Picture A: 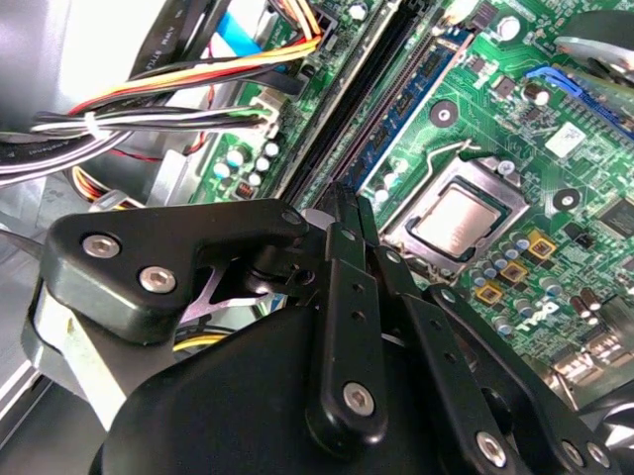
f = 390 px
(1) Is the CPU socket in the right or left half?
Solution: right
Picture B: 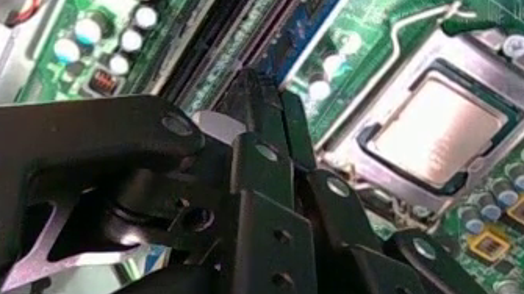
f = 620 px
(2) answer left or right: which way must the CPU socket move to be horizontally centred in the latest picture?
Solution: left
